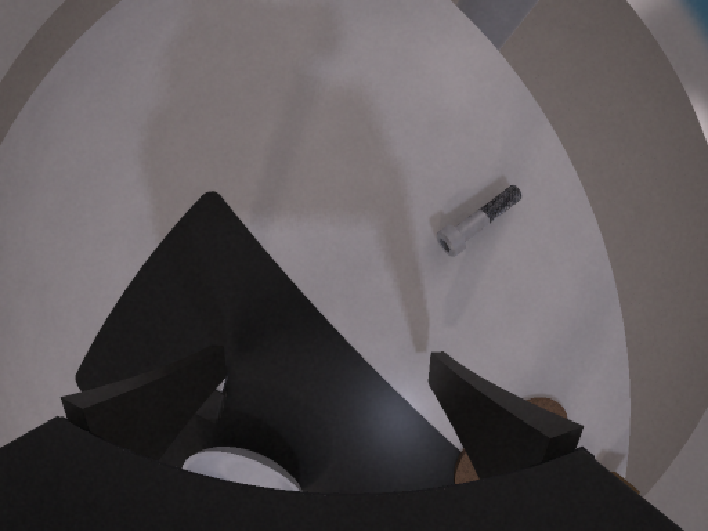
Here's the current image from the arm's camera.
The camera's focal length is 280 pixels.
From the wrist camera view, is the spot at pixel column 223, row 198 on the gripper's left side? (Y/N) Y
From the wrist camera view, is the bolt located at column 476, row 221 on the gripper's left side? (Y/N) N
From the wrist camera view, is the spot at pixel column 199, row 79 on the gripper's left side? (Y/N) Y
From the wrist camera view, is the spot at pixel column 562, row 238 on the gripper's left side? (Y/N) N
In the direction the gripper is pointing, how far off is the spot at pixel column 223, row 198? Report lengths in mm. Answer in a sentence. Along where the gripper points, the separation between its tips and the spot at pixel column 223, row 198 is 13 mm.
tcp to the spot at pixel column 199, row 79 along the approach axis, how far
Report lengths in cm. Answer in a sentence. The gripper's remaining advance to be level with the spot at pixel column 199, row 79 is 1.1 cm.
